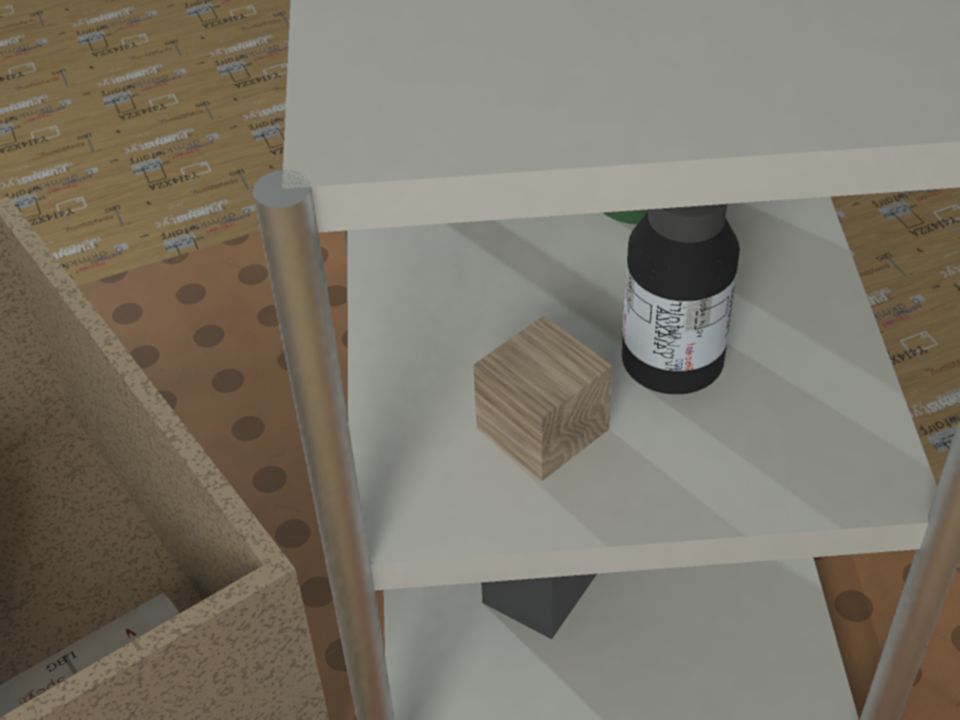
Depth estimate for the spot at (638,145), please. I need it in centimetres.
40.6
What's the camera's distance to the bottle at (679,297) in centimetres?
54.7
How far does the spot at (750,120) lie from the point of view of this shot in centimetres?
41.3
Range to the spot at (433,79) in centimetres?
43.2
